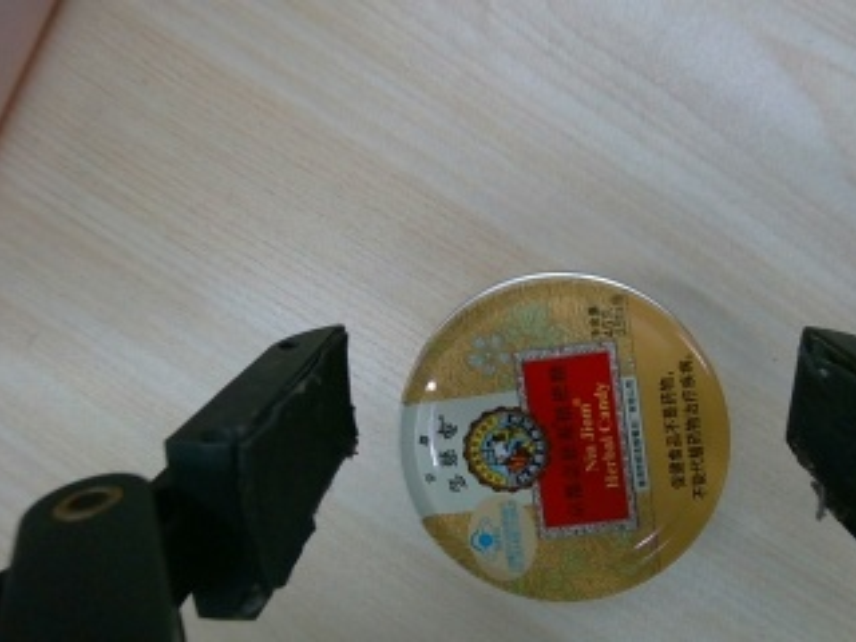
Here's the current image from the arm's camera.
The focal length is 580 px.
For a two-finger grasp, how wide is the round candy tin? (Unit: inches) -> 3 inches.
